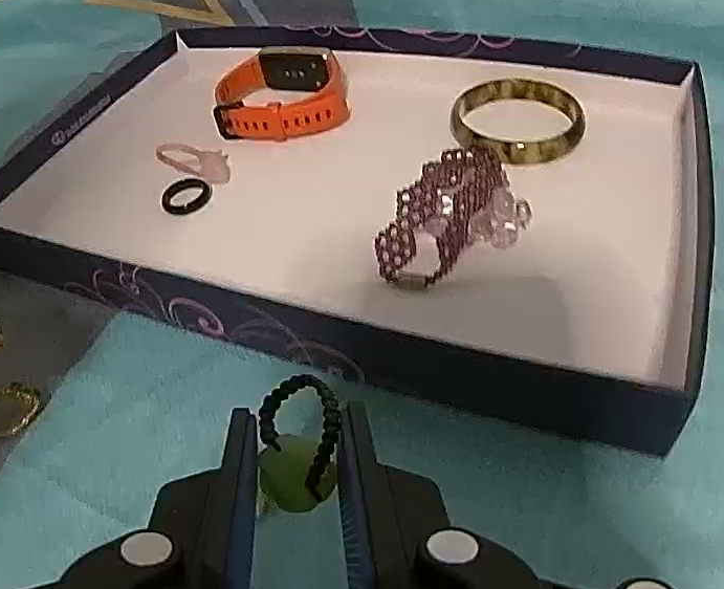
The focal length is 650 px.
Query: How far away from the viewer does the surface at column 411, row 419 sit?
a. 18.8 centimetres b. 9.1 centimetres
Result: a
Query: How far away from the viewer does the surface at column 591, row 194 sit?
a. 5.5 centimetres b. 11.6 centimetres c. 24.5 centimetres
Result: c
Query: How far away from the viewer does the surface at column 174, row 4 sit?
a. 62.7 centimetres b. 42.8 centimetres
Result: b
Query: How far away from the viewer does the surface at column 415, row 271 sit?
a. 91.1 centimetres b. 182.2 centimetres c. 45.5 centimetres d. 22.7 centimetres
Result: d
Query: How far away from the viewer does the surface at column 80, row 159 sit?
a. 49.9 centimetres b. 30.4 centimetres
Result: b
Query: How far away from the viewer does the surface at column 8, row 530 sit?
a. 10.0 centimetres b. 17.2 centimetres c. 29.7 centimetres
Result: b
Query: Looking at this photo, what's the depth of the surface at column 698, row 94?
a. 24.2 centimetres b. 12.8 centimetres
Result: a
